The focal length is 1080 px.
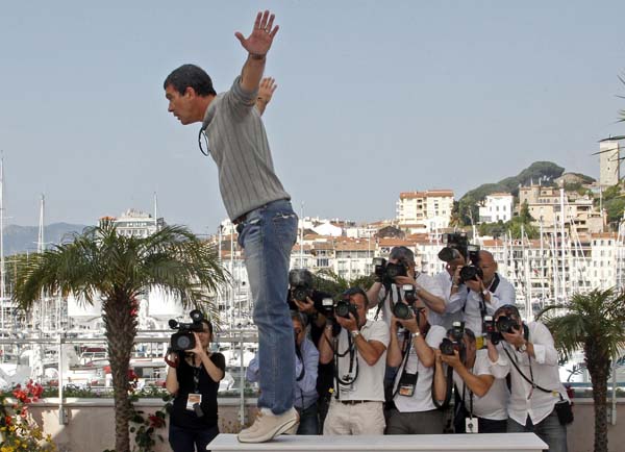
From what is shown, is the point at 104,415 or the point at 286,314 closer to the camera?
the point at 286,314

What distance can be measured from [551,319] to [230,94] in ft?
17.1

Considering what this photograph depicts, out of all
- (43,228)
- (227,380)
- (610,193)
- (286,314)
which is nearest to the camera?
(286,314)

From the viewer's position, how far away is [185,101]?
5.24m

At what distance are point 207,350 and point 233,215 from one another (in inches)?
104

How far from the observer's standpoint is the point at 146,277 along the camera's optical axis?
9.30m

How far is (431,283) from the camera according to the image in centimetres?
774

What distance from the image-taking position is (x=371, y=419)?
7117 mm

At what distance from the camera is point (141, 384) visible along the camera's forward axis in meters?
12.3

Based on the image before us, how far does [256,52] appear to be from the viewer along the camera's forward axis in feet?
15.4

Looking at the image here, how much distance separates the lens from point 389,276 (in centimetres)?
754

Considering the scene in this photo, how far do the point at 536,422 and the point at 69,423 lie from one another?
4306 millimetres

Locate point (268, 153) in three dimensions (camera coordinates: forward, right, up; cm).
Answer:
(521, -21, 35)

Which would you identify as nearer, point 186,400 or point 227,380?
point 186,400

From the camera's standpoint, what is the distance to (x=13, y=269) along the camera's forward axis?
977 cm

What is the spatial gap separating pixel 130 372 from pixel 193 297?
3.03 feet

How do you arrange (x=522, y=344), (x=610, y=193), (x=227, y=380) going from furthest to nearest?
1. (x=227, y=380)
2. (x=610, y=193)
3. (x=522, y=344)

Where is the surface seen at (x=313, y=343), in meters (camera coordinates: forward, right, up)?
(7.64, 0.00, -0.83)

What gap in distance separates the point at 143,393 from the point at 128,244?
1.36 metres

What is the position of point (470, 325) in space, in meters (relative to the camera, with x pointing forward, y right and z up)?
(7.62, 1.12, -0.70)

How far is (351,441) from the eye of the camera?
18.2 feet

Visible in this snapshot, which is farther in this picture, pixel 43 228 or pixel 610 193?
pixel 43 228

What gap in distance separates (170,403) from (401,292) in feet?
8.82
